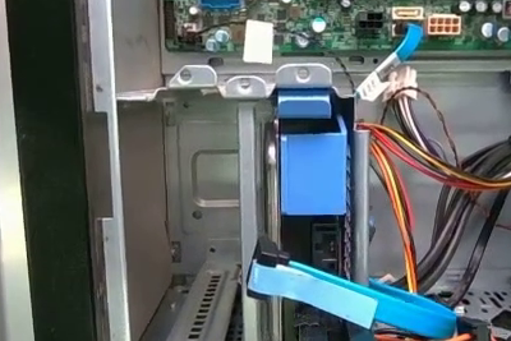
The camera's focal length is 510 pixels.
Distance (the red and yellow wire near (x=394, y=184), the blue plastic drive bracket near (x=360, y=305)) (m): 0.15
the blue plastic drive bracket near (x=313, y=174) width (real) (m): 0.02
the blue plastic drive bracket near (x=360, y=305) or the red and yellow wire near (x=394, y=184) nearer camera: blue plastic drive bracket
